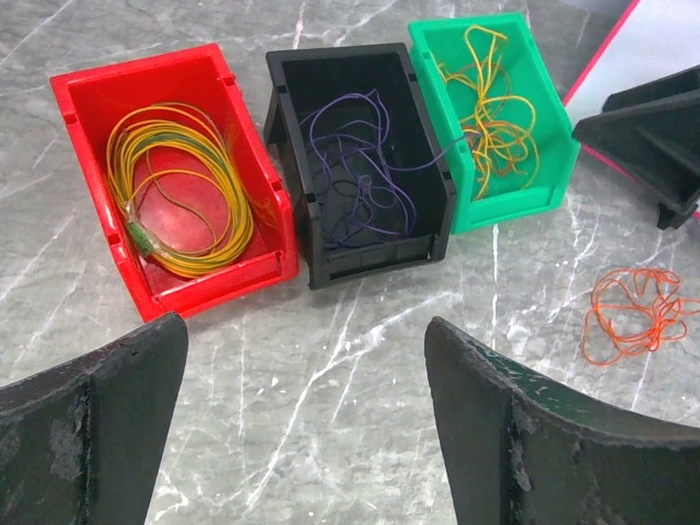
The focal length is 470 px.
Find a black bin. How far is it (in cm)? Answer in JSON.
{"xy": [316, 76], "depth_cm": 38.6}
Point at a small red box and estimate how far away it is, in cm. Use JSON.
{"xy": [187, 76], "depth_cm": 35.6}
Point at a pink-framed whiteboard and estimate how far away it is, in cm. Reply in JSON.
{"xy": [671, 35], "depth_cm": 45.3}
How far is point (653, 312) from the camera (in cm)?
48.0
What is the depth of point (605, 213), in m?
0.50
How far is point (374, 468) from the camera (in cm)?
37.5
